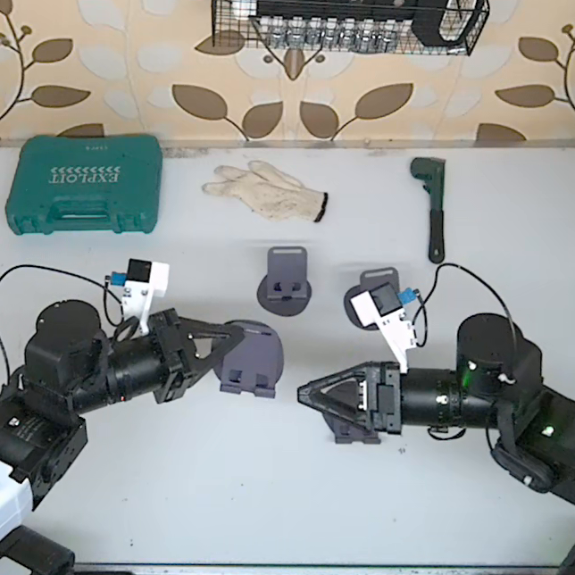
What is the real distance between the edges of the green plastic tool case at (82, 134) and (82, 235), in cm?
18.9
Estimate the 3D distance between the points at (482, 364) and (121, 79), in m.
0.801
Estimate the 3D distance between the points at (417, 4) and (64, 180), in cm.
62.8
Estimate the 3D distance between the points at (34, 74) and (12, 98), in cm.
8.4
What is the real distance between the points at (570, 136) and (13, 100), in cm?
104.2
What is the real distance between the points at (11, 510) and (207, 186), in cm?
70.6
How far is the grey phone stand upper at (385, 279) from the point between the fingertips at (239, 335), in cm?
31.8
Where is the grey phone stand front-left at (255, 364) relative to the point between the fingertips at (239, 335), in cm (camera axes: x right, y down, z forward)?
1.7, 2.8, -1.8
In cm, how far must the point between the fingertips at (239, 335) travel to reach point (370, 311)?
14.6
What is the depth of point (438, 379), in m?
0.643
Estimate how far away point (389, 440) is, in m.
0.882
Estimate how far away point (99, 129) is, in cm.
123.8
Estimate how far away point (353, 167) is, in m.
1.194
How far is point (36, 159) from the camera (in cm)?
115.5
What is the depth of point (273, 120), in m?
1.232
